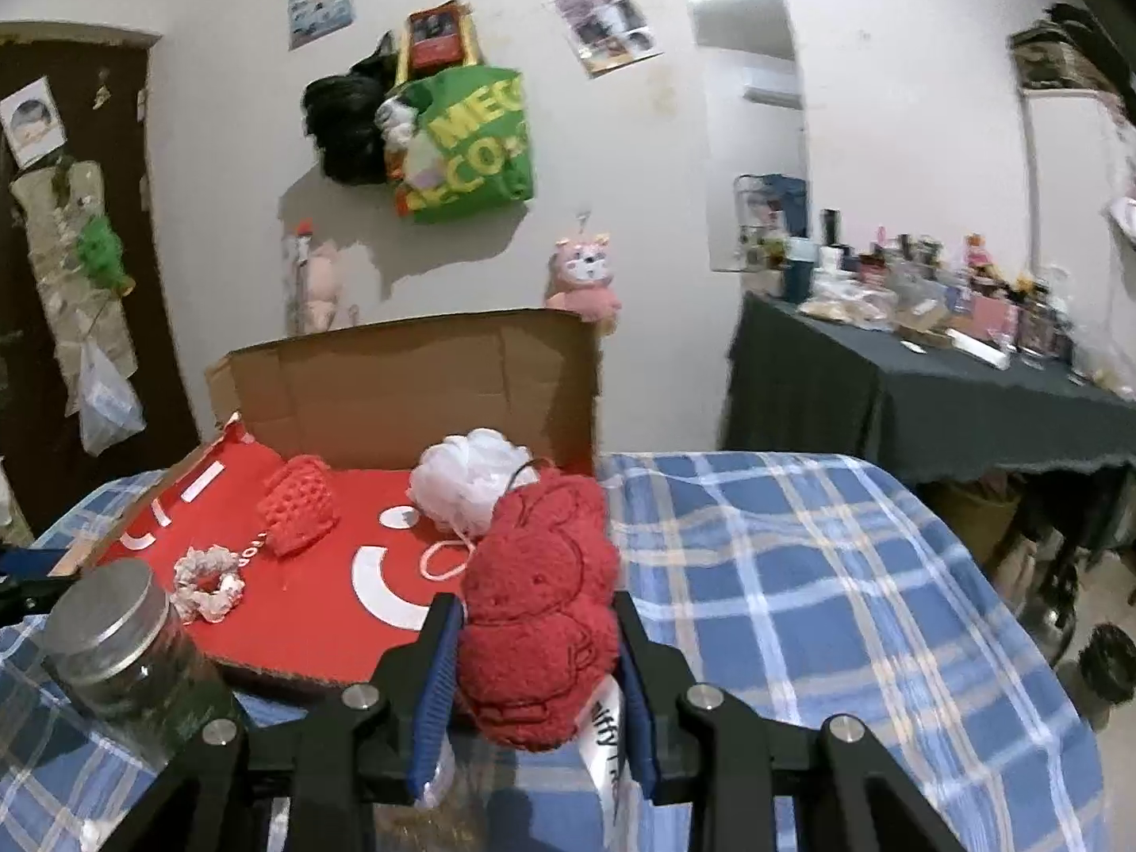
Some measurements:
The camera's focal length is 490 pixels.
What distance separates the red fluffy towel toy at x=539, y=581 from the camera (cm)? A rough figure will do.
10
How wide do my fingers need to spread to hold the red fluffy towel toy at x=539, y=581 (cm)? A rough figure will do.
3
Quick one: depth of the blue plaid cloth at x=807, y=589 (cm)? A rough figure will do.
26
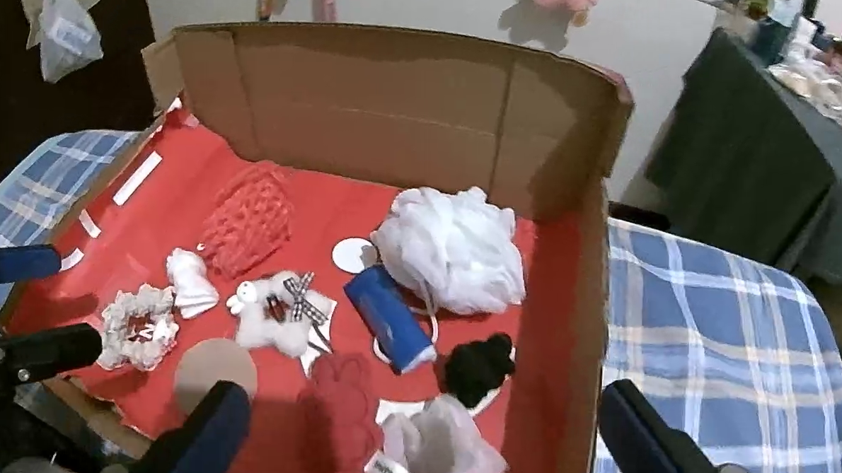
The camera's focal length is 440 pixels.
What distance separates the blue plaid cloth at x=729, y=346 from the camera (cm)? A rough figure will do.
26
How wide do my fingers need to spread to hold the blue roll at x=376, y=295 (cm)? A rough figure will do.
3
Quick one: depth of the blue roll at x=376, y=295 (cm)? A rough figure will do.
26
